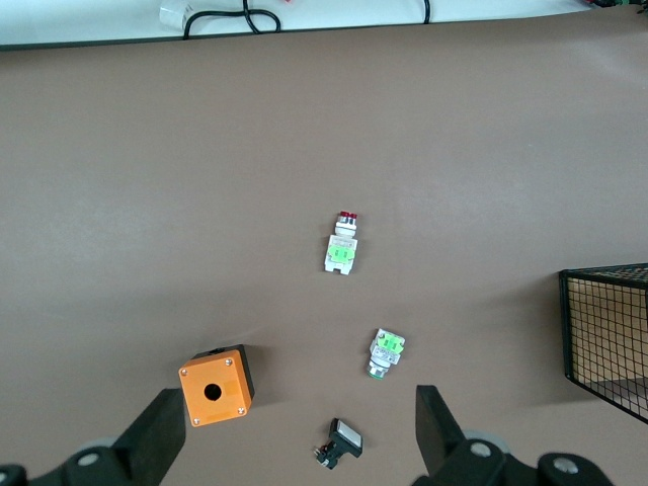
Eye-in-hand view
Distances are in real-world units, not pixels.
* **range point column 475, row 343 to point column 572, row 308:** 13.9 centimetres.
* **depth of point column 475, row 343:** 55.6 centimetres.
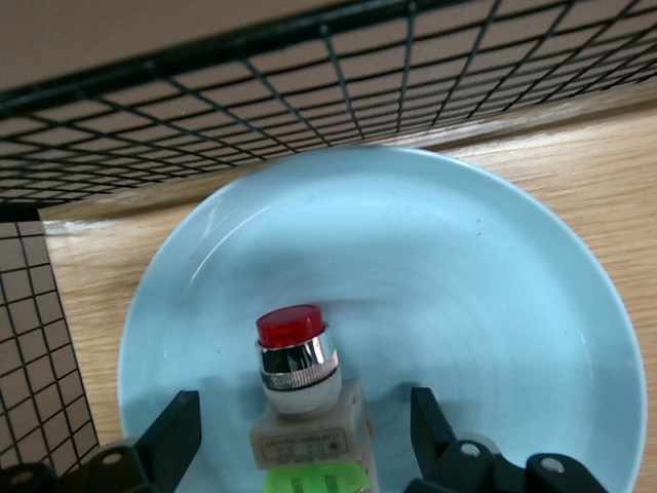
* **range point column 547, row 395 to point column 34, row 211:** 21.9 centimetres.
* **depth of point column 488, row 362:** 15.2 centimetres.
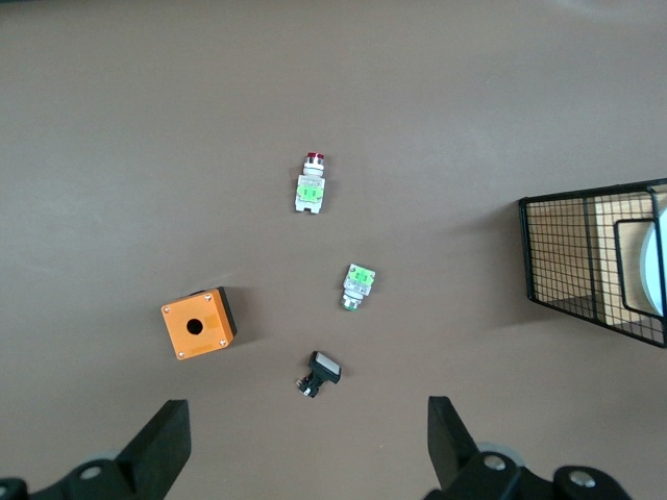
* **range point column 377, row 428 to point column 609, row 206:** 43.9 centimetres.
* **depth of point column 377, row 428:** 62.3 centimetres.
